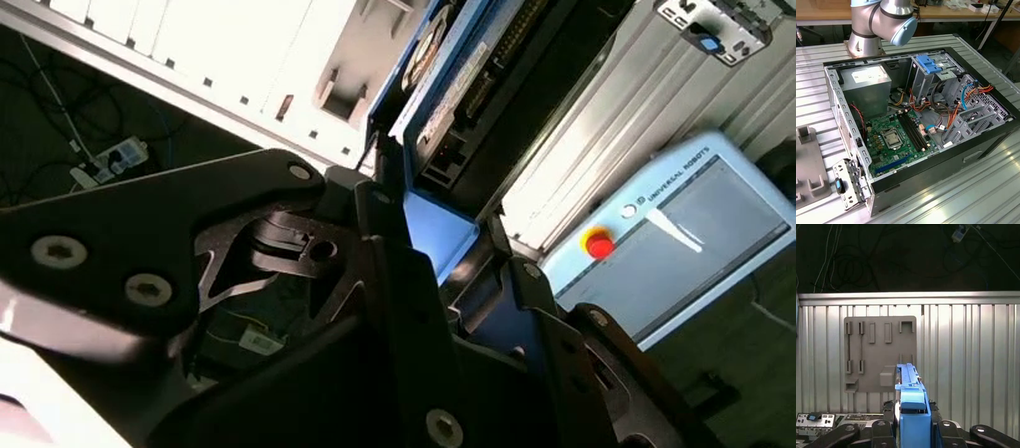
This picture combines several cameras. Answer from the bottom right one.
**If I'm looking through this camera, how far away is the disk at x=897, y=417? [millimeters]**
That's 130 mm.

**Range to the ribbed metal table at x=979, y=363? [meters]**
0.537 m from the camera.

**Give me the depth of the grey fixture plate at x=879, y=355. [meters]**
The grey fixture plate at x=879, y=355 sits about 0.520 m away.

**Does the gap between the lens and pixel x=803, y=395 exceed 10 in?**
yes

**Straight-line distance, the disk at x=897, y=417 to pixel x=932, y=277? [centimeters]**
133.6 cm or so.

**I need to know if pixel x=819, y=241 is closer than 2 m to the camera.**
yes

